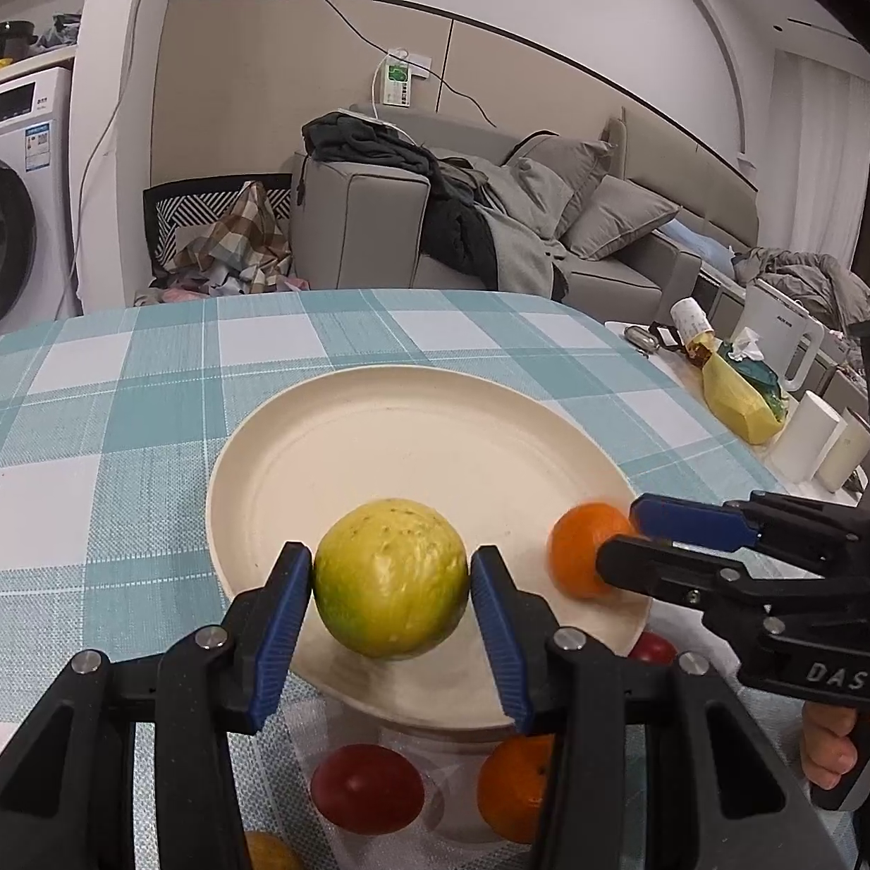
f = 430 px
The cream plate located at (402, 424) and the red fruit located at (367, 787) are 7in apart.
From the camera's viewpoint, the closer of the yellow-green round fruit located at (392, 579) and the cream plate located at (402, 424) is the yellow-green round fruit.
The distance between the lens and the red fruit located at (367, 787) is 3in.
